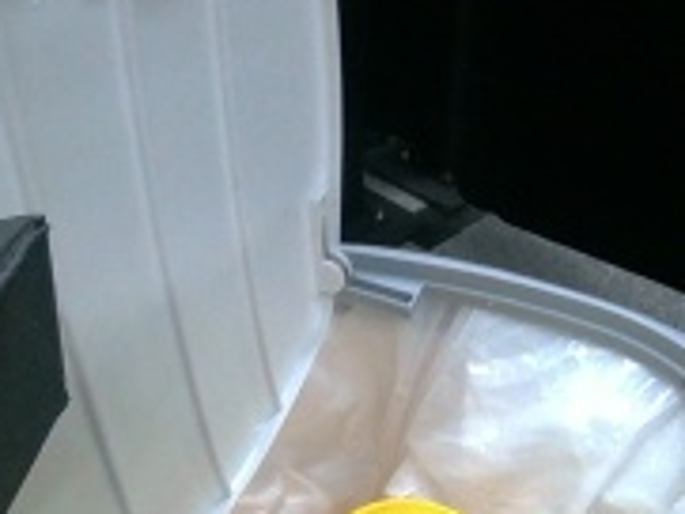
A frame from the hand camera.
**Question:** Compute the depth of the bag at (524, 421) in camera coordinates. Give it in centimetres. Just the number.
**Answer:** 26.0

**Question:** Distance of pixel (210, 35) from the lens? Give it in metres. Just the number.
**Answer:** 0.173

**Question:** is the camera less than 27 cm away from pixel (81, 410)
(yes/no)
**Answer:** Yes.

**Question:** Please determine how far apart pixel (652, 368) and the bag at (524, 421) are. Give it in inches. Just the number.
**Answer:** 1.7

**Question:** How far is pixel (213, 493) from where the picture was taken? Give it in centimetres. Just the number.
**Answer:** 21.9

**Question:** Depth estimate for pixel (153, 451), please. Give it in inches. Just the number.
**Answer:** 7.5

